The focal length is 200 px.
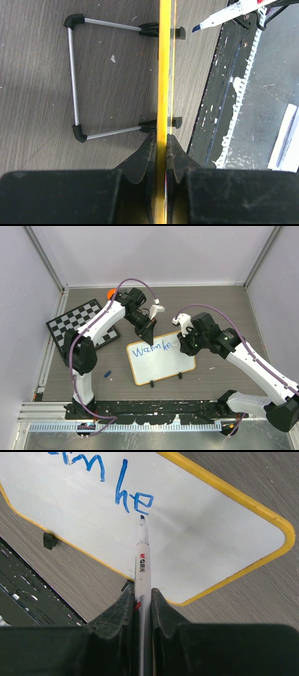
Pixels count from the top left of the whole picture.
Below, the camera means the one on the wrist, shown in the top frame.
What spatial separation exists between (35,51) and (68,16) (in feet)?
0.18

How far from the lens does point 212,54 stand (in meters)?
0.38

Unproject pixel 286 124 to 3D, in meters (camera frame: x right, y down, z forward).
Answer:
(0.432, 0.040, 0.602)

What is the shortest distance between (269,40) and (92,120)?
1.475 ft

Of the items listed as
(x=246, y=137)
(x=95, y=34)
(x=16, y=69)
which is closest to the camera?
(x=16, y=69)

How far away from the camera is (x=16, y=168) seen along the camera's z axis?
248 millimetres

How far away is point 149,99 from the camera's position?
0.33 meters

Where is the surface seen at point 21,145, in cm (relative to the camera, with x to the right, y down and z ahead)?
(-15.1, 4.0, 24.7)

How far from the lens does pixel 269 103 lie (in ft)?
1.74

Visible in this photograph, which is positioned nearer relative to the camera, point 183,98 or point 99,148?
point 99,148

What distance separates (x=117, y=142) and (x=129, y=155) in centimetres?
3.2

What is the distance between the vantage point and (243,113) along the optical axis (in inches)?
18.50

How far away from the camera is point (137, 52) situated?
0.30m

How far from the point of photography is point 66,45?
0.25 m

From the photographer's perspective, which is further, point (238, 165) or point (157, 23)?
point (238, 165)

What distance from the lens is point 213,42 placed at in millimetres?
376

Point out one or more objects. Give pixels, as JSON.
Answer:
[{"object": "wire stand", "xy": [74, 79]}]

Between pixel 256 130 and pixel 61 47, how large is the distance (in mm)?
495
